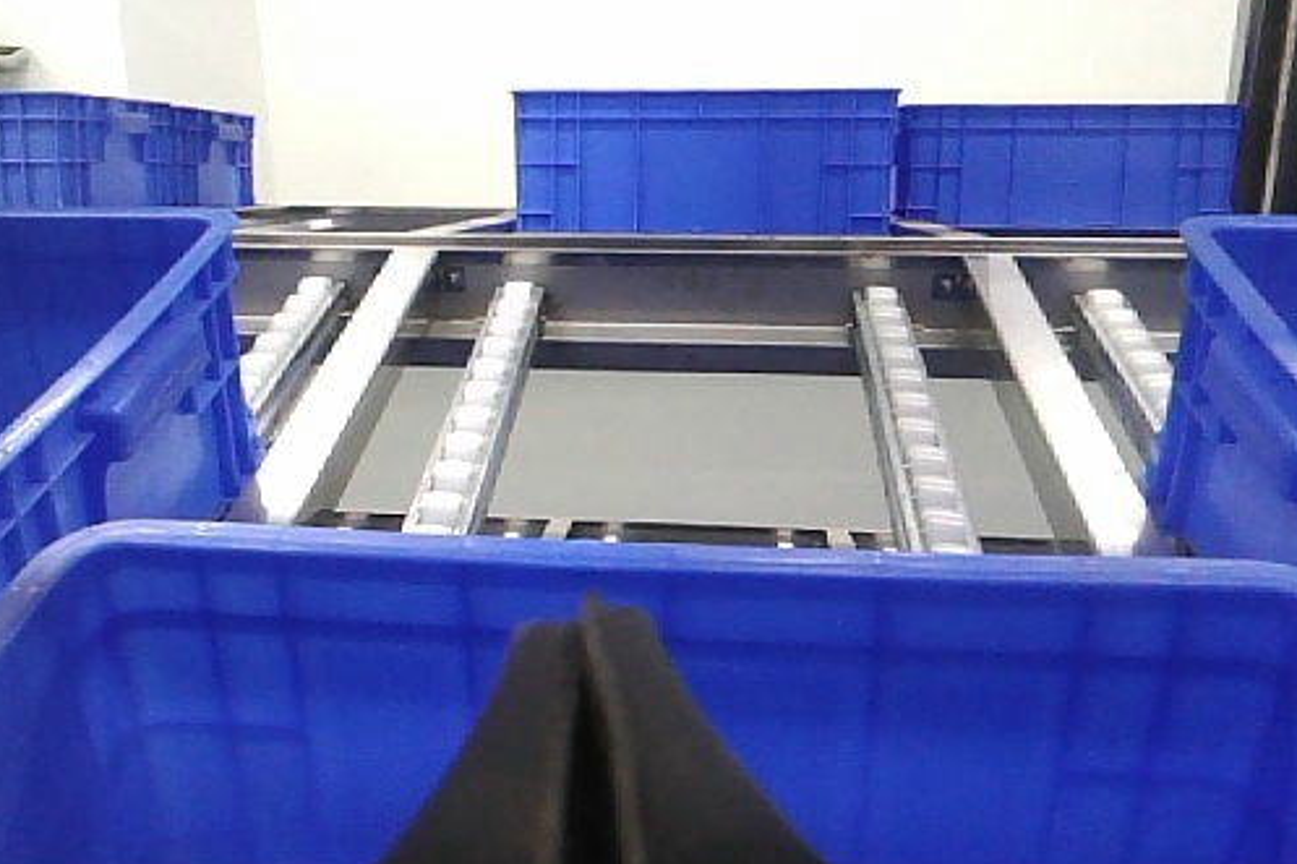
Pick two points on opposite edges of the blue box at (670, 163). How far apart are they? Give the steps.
True size ~ 42.2 cm
Opposite edges: (518, 163), (893, 163)
Apparent size = 893 - 518 = 375 px
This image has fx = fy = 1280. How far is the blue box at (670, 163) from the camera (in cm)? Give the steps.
Distance from the camera = focal length * true size / apparent size = 1280 * 42.2 / 375 = 144.0 cm
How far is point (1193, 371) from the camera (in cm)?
67.4
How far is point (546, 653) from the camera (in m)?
0.105
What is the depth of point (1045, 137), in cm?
173.2
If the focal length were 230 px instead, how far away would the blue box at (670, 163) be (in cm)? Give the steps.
Distance from the camera = focal length * true size / apparent size = 230 * 42.2 / 375 = 25.9 cm
